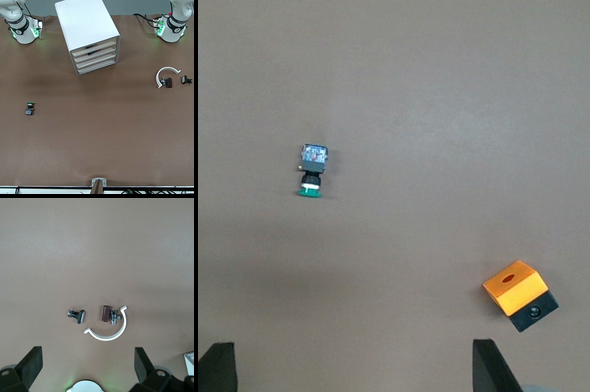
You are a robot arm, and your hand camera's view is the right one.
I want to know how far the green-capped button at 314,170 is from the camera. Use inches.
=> Approximately 23.8in.
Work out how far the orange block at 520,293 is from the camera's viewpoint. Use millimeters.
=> It's 588mm away.
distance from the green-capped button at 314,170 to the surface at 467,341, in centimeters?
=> I get 37.6cm.
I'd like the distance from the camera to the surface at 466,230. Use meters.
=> Somewhere near 0.654m.
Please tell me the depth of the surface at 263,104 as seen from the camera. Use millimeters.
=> Close to 620mm.
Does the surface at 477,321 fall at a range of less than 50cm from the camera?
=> no
